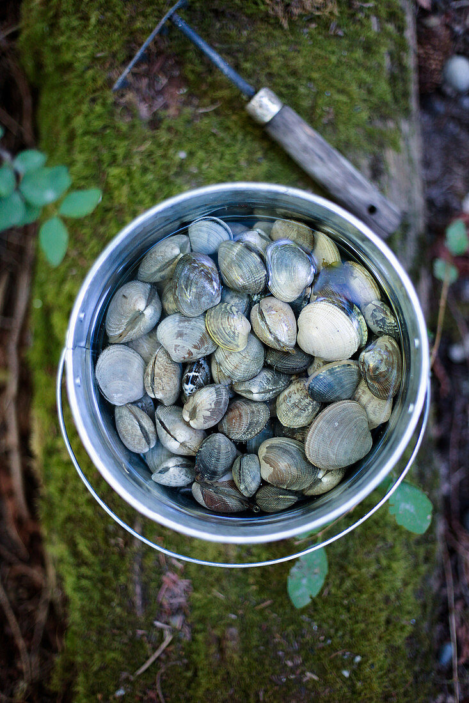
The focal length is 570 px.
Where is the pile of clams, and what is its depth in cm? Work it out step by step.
Location: (249, 363)
Endpoints: (107, 339), (399, 386)
Span in pixels = sqrt((399 - 107)^2 + (386 - 339)^2) = 296 px
True span: about 19.6 cm
Depth = focal length * true span / span in pixels = 570 * 19.6 / 296 = 37.7 cm
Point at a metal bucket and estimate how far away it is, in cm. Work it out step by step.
Location: (137, 470)
Endpoints: (66, 441), (415, 295)
Span in pixels = sqrt((415 - 66)^2 + (441 - 295)^2) = 378 px
True span: about 23.8 cm
Depth = focal length * true span / span in pixels = 570 * 23.8 / 378 = 35.9 cm
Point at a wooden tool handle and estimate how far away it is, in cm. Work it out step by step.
Location: (324, 163)
Endpoints: (254, 96), (395, 230)
Span in pixels = sqrt((395 - 254)^2 + (230 - 96)^2) = 195 px
True span: about 14.7 cm
Depth = focal length * true span / span in pixels = 570 * 14.7 / 195 = 43.0 cm
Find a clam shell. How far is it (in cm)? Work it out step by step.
Location: (338, 436)
Endpoints: (316, 465), (361, 406)
Span in pixels = sqrt((361 - 316)^2 + (465 - 406)^2) = 74 px
True span: about 4.8 cm
Depth = focal length * true span / span in pixels = 570 * 4.8 / 74 = 37.0 cm
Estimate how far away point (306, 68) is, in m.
0.441
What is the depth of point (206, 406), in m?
0.372
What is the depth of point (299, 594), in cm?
41.2
